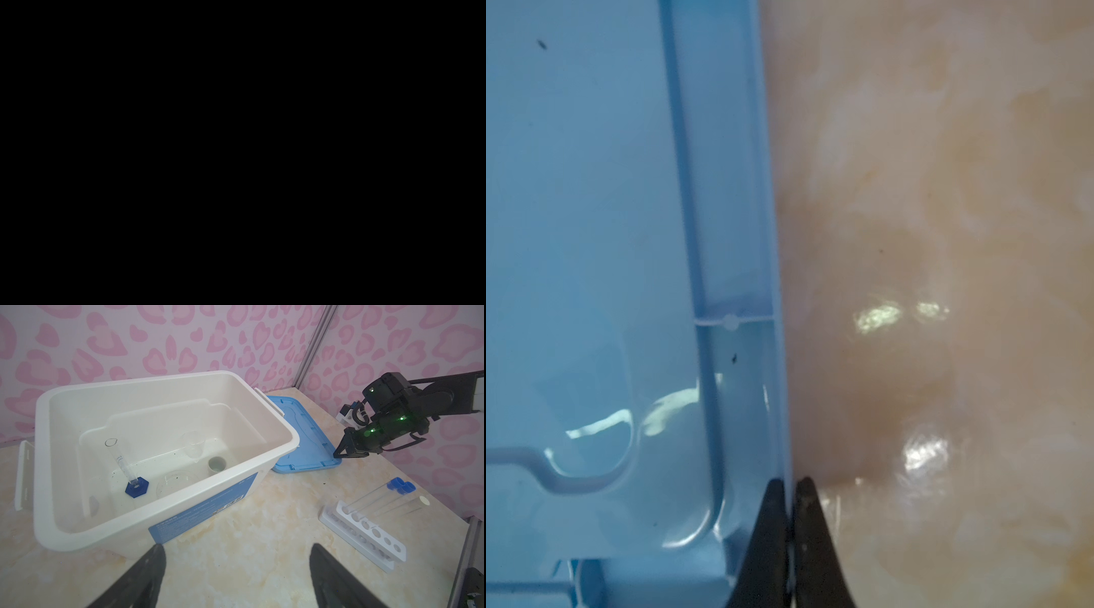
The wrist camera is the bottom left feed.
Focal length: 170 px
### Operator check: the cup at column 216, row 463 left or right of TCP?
left

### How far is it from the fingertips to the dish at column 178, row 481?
0.309 metres

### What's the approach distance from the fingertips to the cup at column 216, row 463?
0.294 metres

